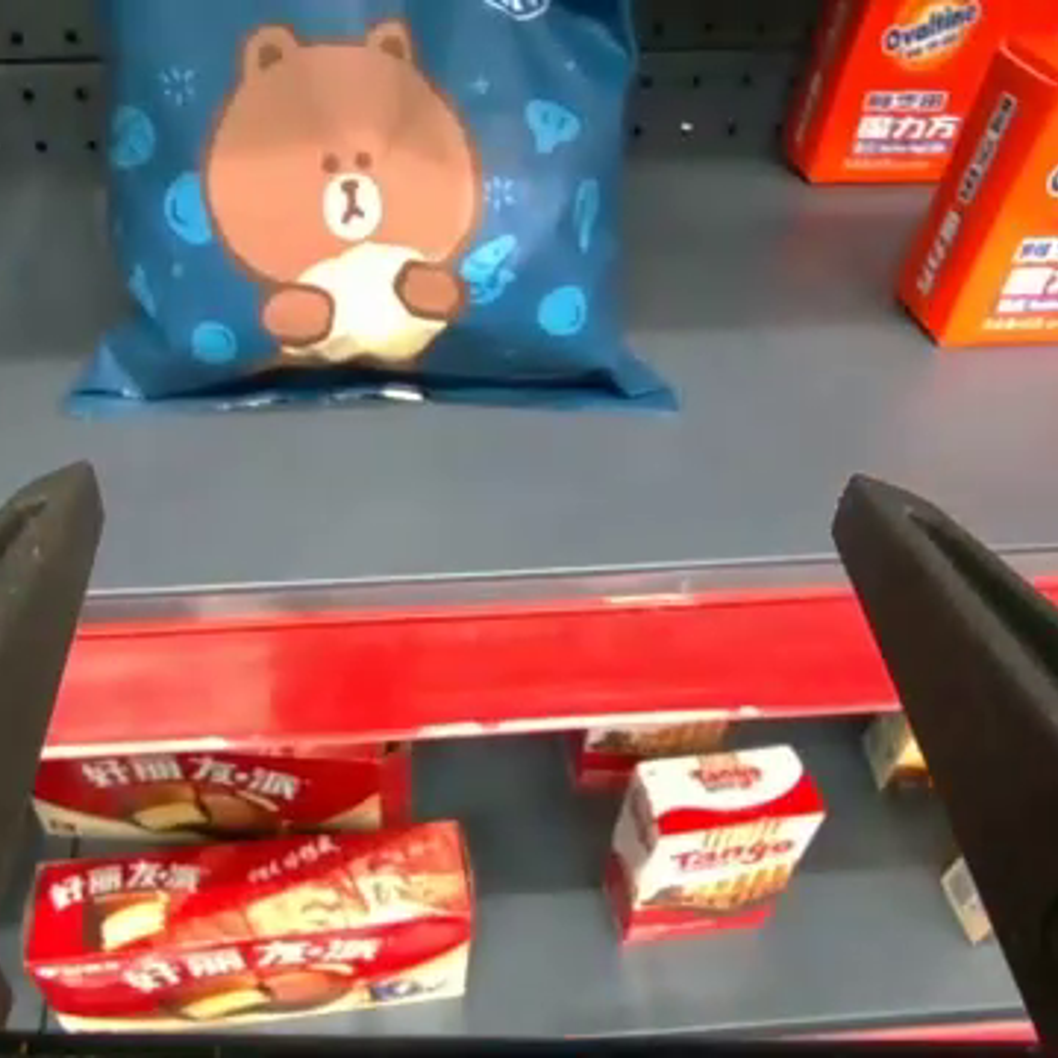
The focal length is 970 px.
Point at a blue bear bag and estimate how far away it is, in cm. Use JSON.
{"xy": [362, 148], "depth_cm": 30.1}
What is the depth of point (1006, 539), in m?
0.29
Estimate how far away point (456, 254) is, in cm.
31.7
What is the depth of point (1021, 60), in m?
0.32
